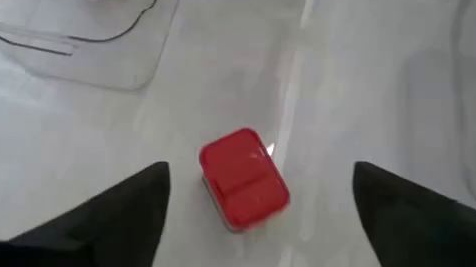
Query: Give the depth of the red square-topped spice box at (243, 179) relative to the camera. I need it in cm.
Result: 22.8 centimetres
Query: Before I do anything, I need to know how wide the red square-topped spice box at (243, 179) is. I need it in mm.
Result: 50 millimetres
